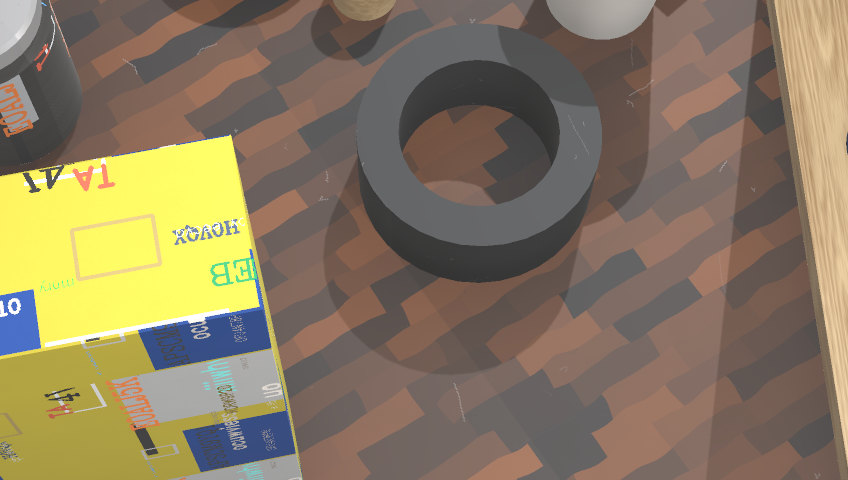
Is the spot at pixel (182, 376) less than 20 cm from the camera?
No
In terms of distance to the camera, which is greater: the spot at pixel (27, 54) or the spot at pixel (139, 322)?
The spot at pixel (27, 54)
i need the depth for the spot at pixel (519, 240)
78.6 cm
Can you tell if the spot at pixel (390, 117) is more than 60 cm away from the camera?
Yes
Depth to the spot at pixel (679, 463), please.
79.6 cm
